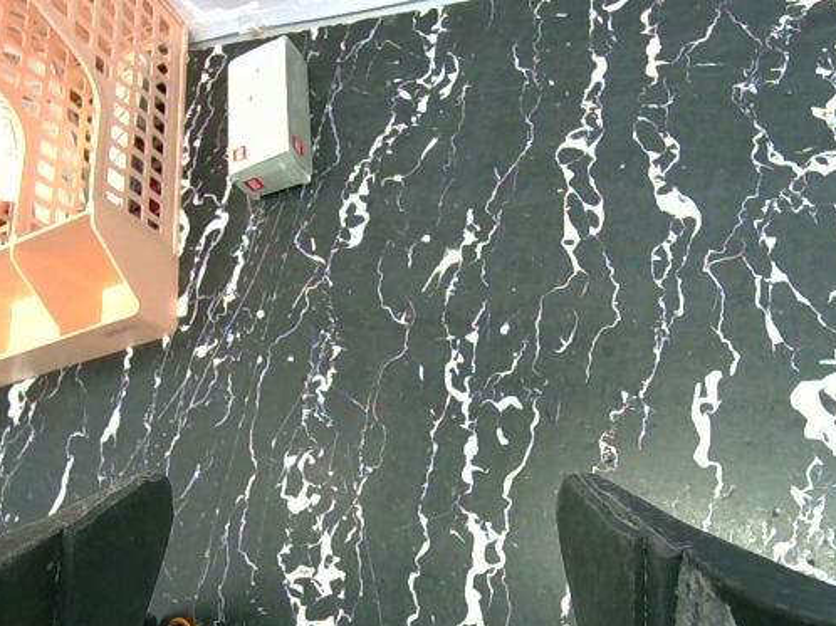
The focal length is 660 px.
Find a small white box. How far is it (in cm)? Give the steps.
Position in the image: (269, 121)
Edge pixels: (270, 42), (270, 192)
Span in the image = 192 − 42 = 150 px
True span ≈ 11.9 cm
Distance from the camera = focal length × true span / span in the image = 660 × 11.9 / 150 = 52.4 cm
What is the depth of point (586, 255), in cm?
39.7
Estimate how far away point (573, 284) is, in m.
0.396
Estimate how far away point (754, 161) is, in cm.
37.0
